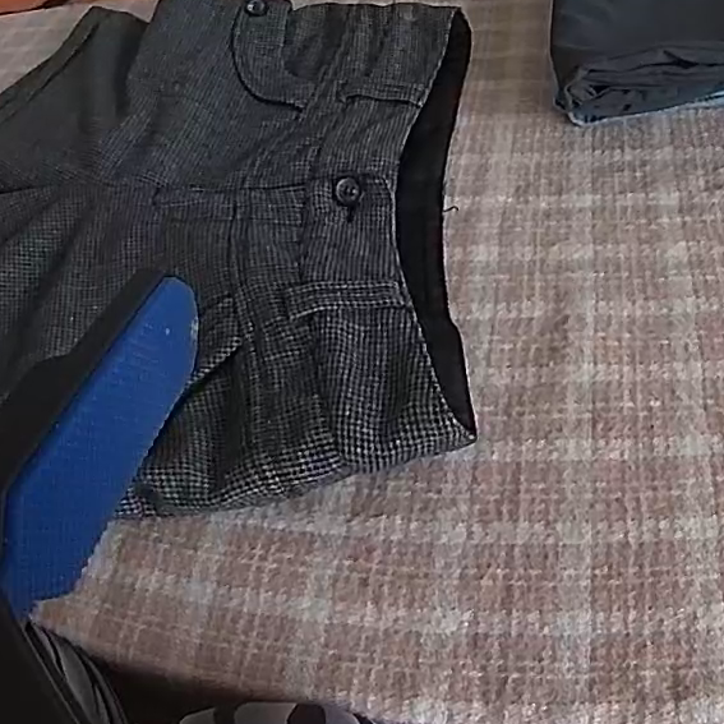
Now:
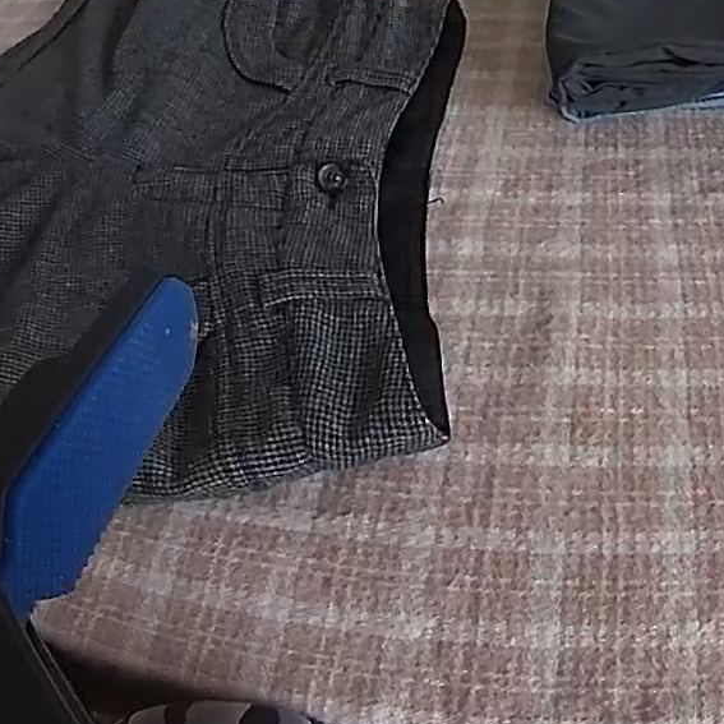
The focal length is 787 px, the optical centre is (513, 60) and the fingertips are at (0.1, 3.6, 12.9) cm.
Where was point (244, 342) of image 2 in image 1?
[273, 355]
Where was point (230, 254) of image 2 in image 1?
[253, 270]
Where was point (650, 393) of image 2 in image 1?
[667, 386]
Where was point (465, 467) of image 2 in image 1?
[492, 466]
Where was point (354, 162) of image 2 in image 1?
[369, 175]
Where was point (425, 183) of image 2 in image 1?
[439, 192]
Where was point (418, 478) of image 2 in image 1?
[447, 478]
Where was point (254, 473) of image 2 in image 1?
[289, 480]
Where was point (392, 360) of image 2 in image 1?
[418, 365]
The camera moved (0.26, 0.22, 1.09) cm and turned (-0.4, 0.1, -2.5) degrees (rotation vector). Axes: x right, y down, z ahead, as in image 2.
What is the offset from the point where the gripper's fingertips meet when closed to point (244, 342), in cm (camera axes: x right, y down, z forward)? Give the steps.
Same point in image 1: (273, 355)
Lens distortion: too large to triangulate
Depth ≈ 26.9 cm
Right of the camera ≈ -10.1 cm
Down from the camera ≈ 10.6 cm
Offset = (right, down, depth) - fingertips = (-10.1, 10.6, 26.9) - (0.1, 3.6, 12.9) = (-10.2, 7.0, 14.0) cm
Between the fingers? no
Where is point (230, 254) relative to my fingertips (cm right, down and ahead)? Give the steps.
Same point in image 1: (253, 270)
Lens distortion: too large to triangulate
Depth ≈ 31.1 cm
Right of the camera ≈ -12.0 cm
Down from the camera ≈ 8.2 cm
Offset = (right, down, depth) - fingertips = (-12.0, 8.2, 31.1) - (0.1, 3.6, 12.9) = (-12.1, 4.6, 18.2) cm
Between the fingers? no
